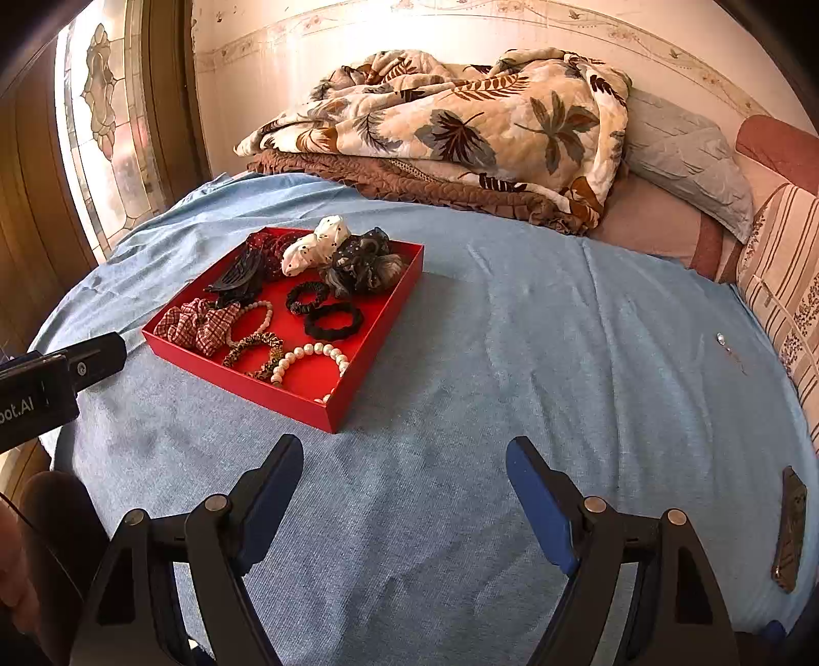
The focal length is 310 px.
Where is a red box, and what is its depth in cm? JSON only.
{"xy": [311, 378], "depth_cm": 24.8}
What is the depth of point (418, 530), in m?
0.168
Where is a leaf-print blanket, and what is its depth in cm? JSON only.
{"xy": [536, 123], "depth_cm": 38.5}
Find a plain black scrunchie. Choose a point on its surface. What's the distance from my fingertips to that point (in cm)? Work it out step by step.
Where the fingertips would meet: at (406, 439), depth ≈ 12.9 cm
Plain black scrunchie: at (322, 334), depth ≈ 27.2 cm
Ahead = object depth - fingertip depth = 27.2 - 12.9 = 14.3 cm
Right of the fingertips ≈ -7.3 cm
Down from the fingertips ≈ -5.3 cm
Total distance = √(ahead² + right² + down²) = √(14.3² + (-7.3)² + (-5.3)²) = 16.9 cm
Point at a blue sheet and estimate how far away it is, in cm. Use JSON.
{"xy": [405, 554], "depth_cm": 15.7}
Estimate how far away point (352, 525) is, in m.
0.169
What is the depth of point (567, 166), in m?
0.427
